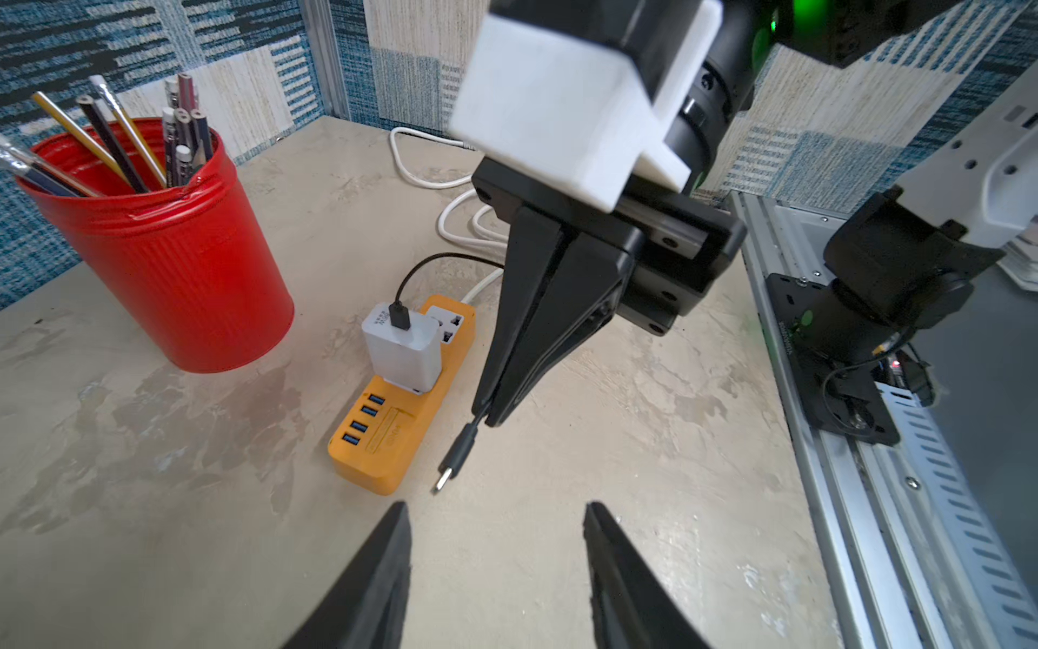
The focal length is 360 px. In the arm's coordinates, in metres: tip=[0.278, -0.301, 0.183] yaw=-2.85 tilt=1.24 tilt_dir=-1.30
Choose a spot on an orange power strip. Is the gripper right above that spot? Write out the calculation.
Orange power strip: at (380, 434)
Where the gripper would land: (490, 616)
Gap right in the image ≈ -0.078 m
Gap up in the image ≈ 0.090 m
Image right, in the arm's axes = (cos(yaw), sin(yaw)) = (cos(-2.85), sin(-2.85)) = (-0.958, -0.287)
Image up, in the arm's axes = (-sin(yaw), cos(yaw)) = (0.287, -0.958)
Move = gap right × image right + gap up × image up = -0.078 × (-0.958, -0.287) + 0.090 × (0.287, -0.958) = (0.101, -0.064) m
New position = tip + move = (0.278, -0.301) + (0.101, -0.064) = (0.379, -0.365) m
Distance to move = √(0.101² + (-0.064)²) = 0.120 m
Lined up (within 0.02 m)? 0.120 ≥ 0.02, so no
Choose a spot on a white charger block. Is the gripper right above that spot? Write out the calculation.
White charger block: at (405, 352)
Where the gripper would land: (490, 616)
Gap right in the image ≈ -0.061 m
Gap up in the image ≈ 0.126 m
Image right, in the arm's axes = (cos(yaw), sin(yaw)) = (cos(-2.85), sin(-2.85)) = (-0.958, -0.287)
Image up, in the arm's axes = (-sin(yaw), cos(yaw)) = (0.287, -0.958)
Move = gap right × image right + gap up × image up = -0.061 × (-0.958, -0.287) + 0.126 × (0.287, -0.958) = (0.095, -0.103) m
New position = tip + move = (0.278, -0.301) + (0.095, -0.103) = (0.373, -0.404) m
Distance to move = √(0.095² + (-0.103)²) = 0.140 m
Lined up (within 0.02 m)? 0.140 ≥ 0.02, so no
